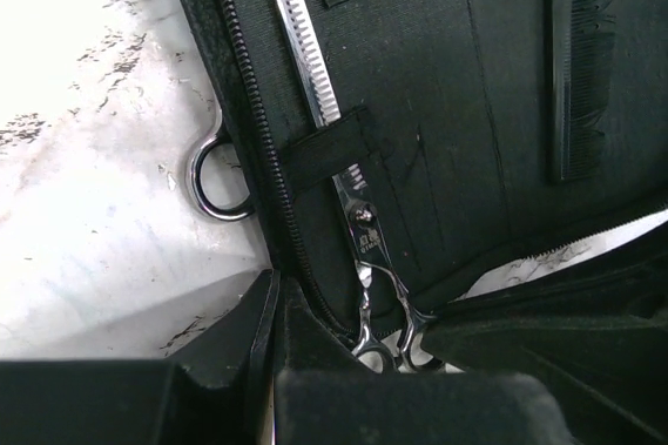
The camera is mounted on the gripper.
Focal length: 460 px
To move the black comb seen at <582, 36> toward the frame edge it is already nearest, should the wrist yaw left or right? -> Left.
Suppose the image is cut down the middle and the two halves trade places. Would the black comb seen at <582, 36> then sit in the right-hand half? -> No.
